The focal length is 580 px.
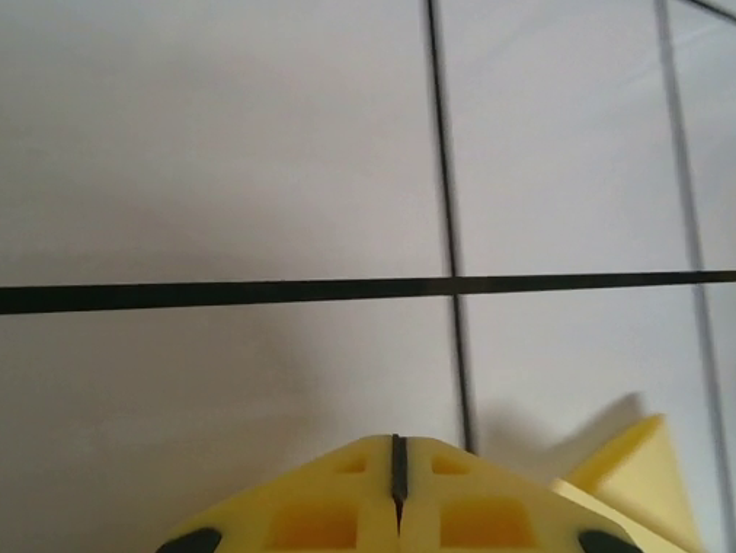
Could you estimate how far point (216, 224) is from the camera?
0.10 metres

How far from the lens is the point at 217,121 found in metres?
0.10

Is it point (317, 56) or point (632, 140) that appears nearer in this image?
point (317, 56)

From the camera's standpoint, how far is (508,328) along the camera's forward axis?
134 mm

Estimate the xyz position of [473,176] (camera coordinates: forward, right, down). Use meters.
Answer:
(0.133, 0.025, -0.023)

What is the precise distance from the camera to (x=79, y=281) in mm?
90

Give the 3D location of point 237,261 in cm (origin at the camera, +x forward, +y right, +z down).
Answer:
(10.3, -2.3, -0.3)

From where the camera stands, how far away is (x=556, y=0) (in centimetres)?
15.6

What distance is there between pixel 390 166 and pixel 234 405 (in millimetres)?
57

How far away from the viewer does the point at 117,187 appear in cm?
9.4

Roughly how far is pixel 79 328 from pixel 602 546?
7.7cm

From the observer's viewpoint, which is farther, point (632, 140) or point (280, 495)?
point (632, 140)

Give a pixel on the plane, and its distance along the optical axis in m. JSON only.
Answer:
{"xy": [645, 469], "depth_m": 0.146}

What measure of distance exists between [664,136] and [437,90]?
90 mm

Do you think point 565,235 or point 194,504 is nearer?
point 194,504

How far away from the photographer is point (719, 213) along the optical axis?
0.19 m

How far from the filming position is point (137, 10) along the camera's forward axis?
9.8 centimetres

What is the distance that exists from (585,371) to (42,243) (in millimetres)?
123
